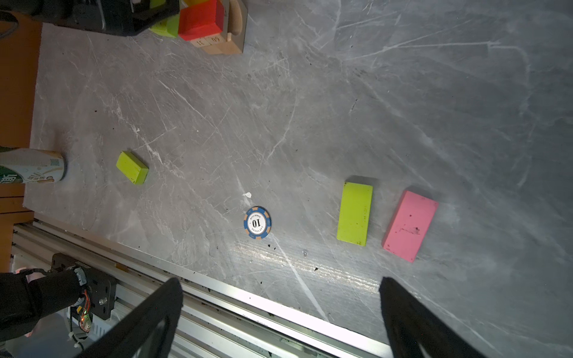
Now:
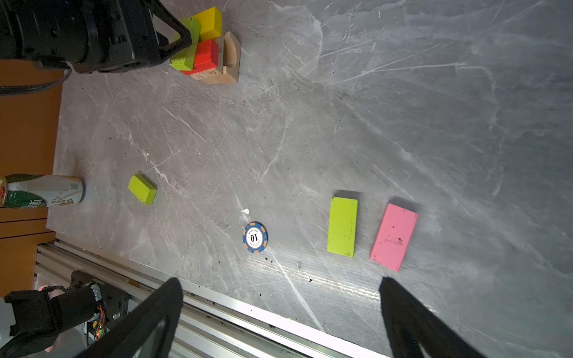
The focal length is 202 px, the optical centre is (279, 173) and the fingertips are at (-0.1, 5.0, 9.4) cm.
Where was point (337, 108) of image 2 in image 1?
[353, 86]
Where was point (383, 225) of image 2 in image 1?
[399, 214]
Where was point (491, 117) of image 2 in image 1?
[522, 102]
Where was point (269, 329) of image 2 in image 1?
[268, 317]
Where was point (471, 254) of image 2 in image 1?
[490, 246]
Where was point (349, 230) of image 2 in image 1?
[362, 217]
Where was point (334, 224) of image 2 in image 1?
[346, 211]
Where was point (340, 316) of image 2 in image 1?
[346, 306]
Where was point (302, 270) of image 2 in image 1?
[307, 258]
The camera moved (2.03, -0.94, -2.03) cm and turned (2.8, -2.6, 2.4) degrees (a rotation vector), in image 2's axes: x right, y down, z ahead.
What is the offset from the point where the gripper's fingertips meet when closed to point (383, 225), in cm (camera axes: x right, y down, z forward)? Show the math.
Same point in image 1: (399, 214)
Lens distortion: small
Without the rotation = (399, 214) rotated by (-2.8, 2.6, -2.4) degrees = (415, 220)
Parallax in x = 415 - 383 = 32 px
Pixels from centre = 415 - 279 = 136 px
Depth = (focal length * move right - pixels from centre * move ahead) / parallax = (202 * 2.03 - 136 * (-2.03)) / 32 = (410.06 - (-276.08)) / 32 = 686.14 / 32 = 21.4 cm
Right of the camera ~ 11.0 cm
Down from the camera ~ 5.2 cm
Offset = (right, down, depth) - fingertips = (11.0, 5.2, 21.4) - (-0.1, 5.0, 9.4) = (11.1, 0.2, 12.0) cm
Between the fingers? no
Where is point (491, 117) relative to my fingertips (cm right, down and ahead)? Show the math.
Same point in image 1: (522, 102)
Lens distortion: small
Without the rotation = (522, 102) rotated by (-2.8, 2.6, -2.4) degrees = (538, 99)
Parallax in x = 538 - 491 = 47 px
Pixels from centre = 538 - 279 = 259 px
Depth = (focal length * move right - pixels from centre * move ahead) / parallax = (202 * 2.03 - 259 * (-2.03)) / 47 = (410.06 - (-525.77)) / 47 = 935.83 / 47 = 19.9 cm
Right of the camera ~ 21.0 cm
Down from the camera ~ -5.2 cm
Offset = (right, down, depth) - fingertips = (21.0, -5.2, 19.9) - (-0.1, 5.0, 9.4) = (21.1, -10.2, 10.5) cm
Between the fingers? no
